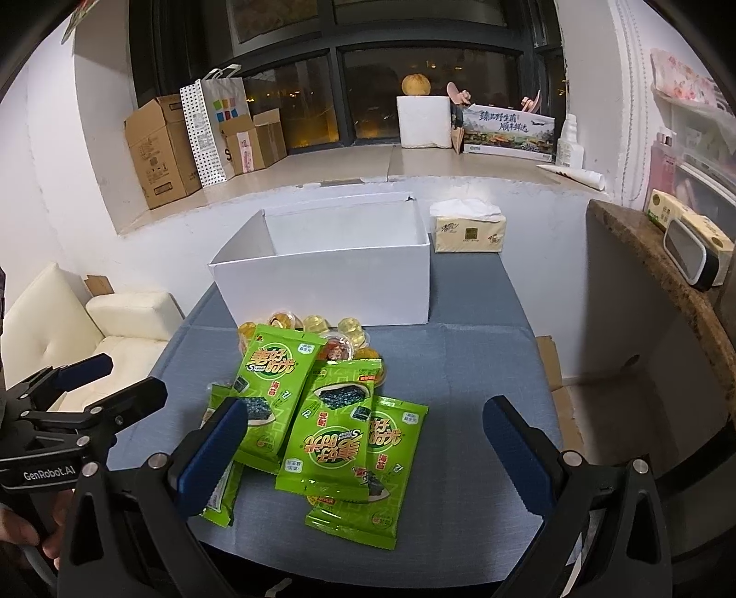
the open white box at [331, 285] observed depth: 34.2 centimeters
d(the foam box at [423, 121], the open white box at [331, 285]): 70.5 centimeters
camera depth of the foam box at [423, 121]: 69.9 centimeters
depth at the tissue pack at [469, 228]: 46.4 centimeters
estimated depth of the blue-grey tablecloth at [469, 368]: 31.2 centimeters
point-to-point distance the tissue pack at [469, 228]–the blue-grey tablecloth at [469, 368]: 27.5 centimeters
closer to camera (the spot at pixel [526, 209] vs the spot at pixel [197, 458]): the spot at pixel [197, 458]
